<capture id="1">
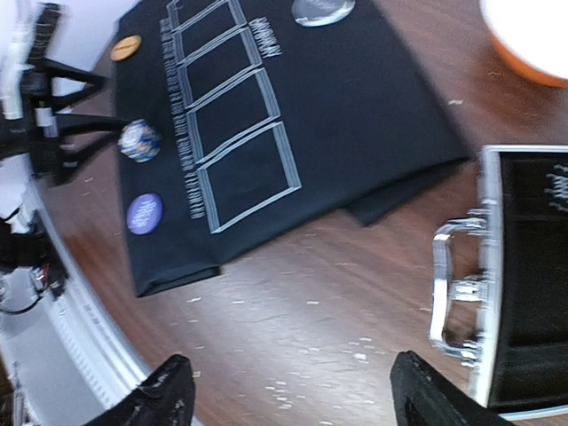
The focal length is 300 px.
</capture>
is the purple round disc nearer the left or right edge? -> Left
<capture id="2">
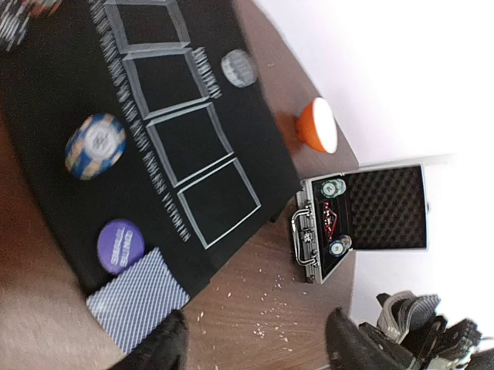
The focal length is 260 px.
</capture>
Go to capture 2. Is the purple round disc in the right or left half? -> Left
